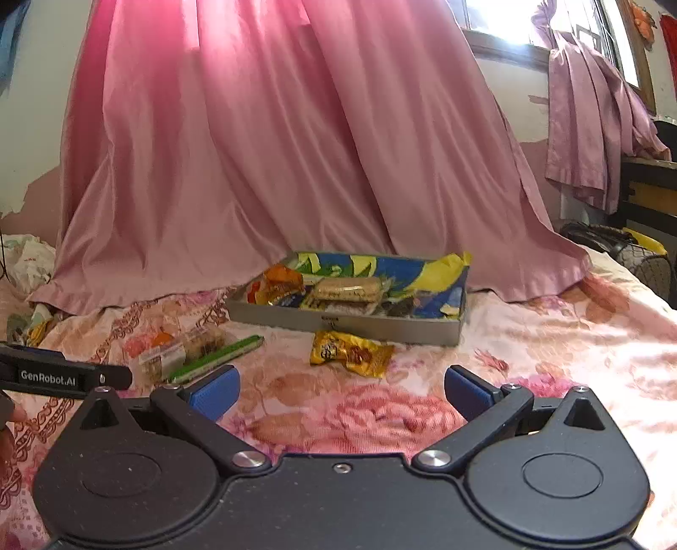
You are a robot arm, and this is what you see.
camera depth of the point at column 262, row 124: 22.3 inches
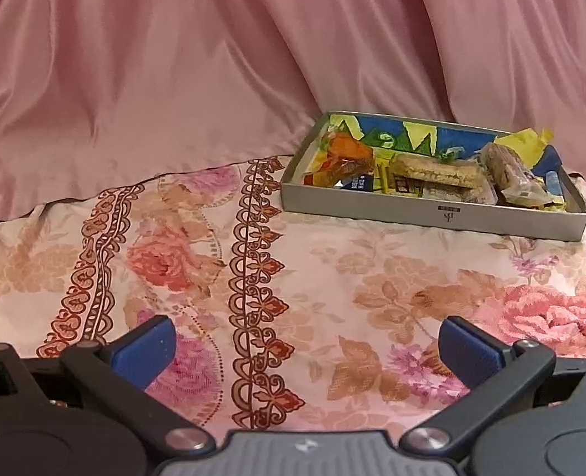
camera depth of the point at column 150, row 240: 16.0 inches
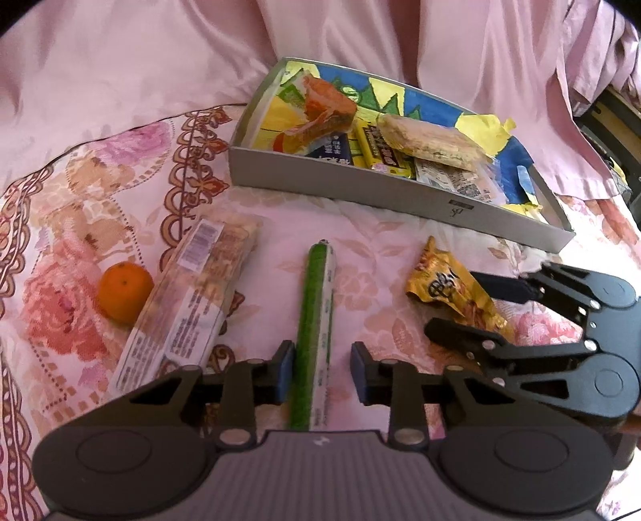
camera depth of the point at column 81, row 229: 5.9 inches
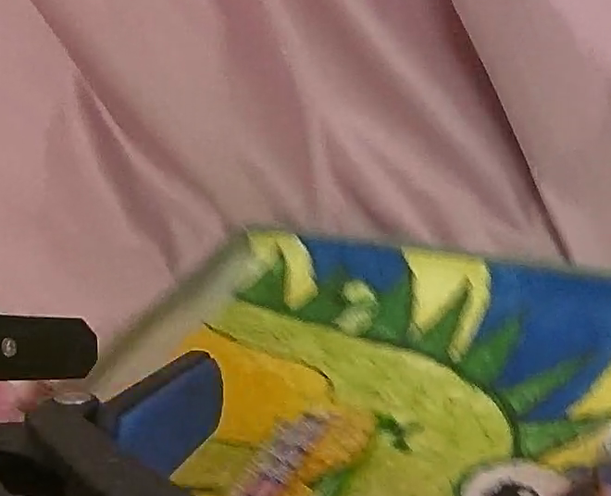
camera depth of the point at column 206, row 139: 17.6 inches
